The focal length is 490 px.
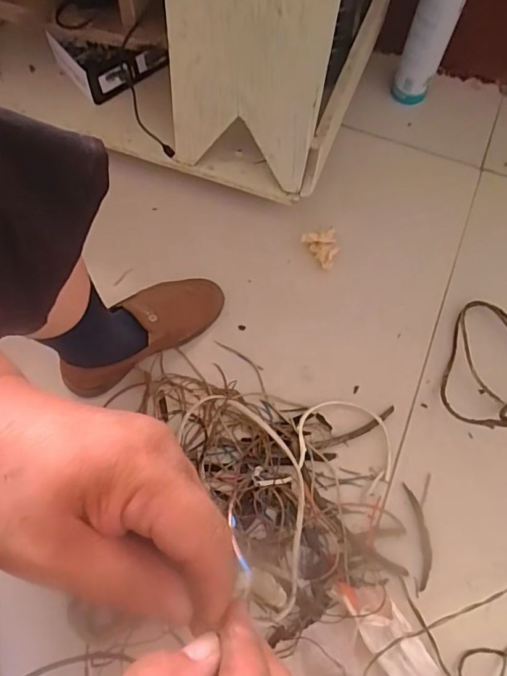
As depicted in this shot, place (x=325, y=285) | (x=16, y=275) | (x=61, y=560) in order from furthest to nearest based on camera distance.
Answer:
(x=325, y=285), (x=16, y=275), (x=61, y=560)

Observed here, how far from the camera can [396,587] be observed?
599 mm

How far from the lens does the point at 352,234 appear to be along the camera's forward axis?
78.6 centimetres

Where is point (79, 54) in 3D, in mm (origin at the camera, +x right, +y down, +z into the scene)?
(-265, -426, 772)

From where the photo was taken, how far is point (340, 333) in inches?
28.79

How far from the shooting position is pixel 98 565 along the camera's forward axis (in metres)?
0.172

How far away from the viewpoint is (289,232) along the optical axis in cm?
77.3

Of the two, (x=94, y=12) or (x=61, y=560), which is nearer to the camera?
(x=61, y=560)

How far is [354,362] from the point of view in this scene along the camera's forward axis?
28.10 inches

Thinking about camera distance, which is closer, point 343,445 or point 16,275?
point 16,275

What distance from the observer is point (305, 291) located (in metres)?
0.766

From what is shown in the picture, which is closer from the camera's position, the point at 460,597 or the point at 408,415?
the point at 460,597

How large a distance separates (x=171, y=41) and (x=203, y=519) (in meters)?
0.614

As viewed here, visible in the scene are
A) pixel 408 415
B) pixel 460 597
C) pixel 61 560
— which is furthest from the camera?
pixel 408 415

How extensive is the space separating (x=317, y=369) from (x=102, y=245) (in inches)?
15.31

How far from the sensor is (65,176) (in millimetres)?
342

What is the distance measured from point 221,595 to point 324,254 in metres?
0.637

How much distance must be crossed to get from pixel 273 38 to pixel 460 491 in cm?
60.9

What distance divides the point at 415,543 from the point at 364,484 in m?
0.097

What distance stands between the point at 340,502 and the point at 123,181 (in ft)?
1.924

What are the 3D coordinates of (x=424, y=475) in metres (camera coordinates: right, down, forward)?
(0.237, 0.192, 0.662)

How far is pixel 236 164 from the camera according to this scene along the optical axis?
0.755m

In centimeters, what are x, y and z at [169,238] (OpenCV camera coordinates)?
(-13.6, -15.7, 79.5)
